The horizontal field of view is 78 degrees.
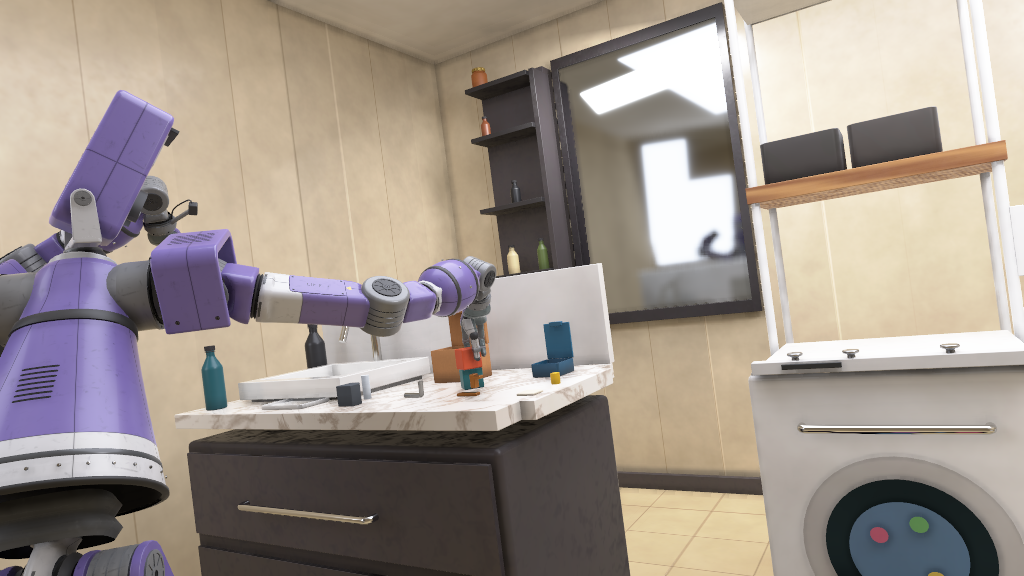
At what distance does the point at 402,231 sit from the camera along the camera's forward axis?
3588mm

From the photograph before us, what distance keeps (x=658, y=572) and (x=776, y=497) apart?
3.322 feet

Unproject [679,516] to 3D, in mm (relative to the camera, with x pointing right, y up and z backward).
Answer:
(776, -1058, -2948)

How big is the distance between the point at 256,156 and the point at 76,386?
83.00 inches

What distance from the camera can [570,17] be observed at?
3.518 m

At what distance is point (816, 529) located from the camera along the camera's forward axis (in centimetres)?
153.2

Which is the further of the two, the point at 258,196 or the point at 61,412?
the point at 258,196

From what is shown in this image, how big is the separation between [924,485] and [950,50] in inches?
82.08

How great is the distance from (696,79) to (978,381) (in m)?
2.166

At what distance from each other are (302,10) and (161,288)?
8.273 ft

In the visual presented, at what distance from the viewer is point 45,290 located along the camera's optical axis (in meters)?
1.012

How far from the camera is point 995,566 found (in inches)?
53.06

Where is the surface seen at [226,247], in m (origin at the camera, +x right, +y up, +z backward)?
(-0.531, 0.075, -1.183)

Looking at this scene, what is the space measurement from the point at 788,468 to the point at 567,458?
1.835 feet

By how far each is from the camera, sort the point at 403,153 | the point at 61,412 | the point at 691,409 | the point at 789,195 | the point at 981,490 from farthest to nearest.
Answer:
the point at 403,153, the point at 691,409, the point at 789,195, the point at 981,490, the point at 61,412

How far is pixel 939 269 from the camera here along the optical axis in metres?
2.699

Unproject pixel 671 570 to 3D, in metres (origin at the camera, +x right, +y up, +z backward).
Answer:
(0.606, -1.074, -2.420)

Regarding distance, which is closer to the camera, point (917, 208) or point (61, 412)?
point (61, 412)

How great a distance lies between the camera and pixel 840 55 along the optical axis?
2.846 m

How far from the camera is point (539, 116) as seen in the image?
3378 mm

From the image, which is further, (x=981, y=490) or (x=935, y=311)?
(x=935, y=311)

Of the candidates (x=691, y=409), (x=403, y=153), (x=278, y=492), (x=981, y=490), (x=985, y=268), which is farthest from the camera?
(x=403, y=153)

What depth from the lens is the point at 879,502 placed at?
1454 millimetres
